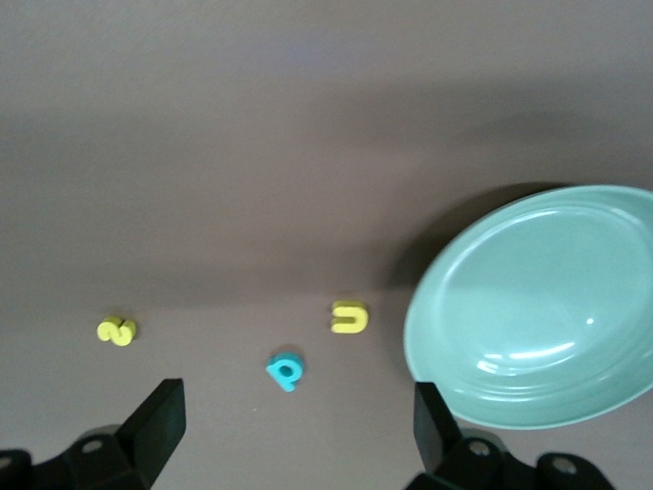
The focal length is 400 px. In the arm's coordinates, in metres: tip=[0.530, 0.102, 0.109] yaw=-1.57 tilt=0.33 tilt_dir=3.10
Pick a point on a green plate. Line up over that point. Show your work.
Green plate: at (531, 317)
Where the gripper would land: (313, 261)
Error right in the image ≈ 0.156 m
Error up in the image ≈ -0.045 m
Image right, in the arm's axes = (cos(yaw), sin(yaw)) = (cos(-1.57), sin(-1.57)) = (0.001, -1.000)
Image up, in the arm's axes = (-sin(yaw), cos(yaw)) = (1.000, 0.001)
Move = error right * image right + error up * image up = 0.156 * (0.001, -1.000) + (-0.045) * (1.000, 0.001) = (-0.045, -0.156) m
New position = tip + move = (0.530, 0.102) + (-0.045, -0.156) = (0.485, -0.054) m
Distance to move = sqrt((-0.045)^2 + (-0.156)^2) = 0.162 m
Lined up already (within 0.02 m)? 0.162 >= 0.02, so no
